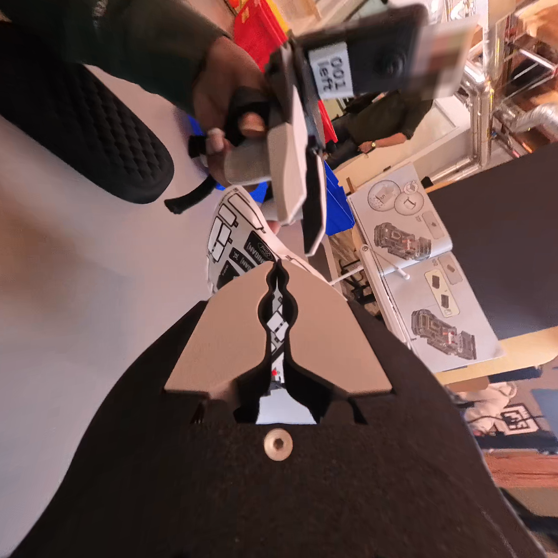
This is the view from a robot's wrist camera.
Q: Is the spot at pixel (531, 104) less than 99 inches away from where the picture was taken?
Options: No | Yes
A: No
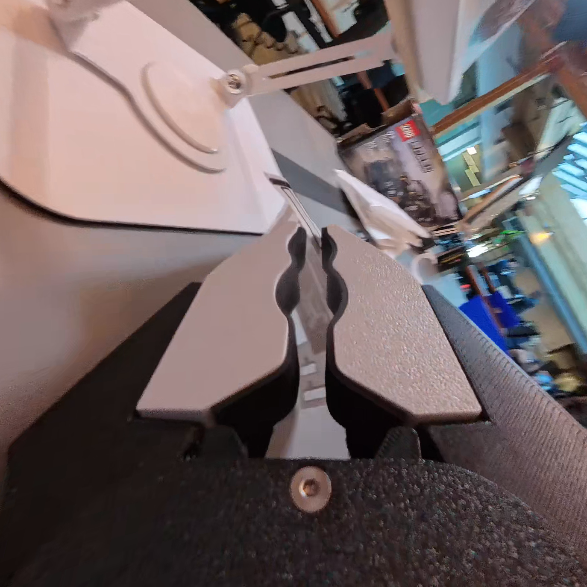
Q: Is the spot at pixel (177, 26) less than 7 inches away from where the picture was taken?
Options: Yes | No
A: No
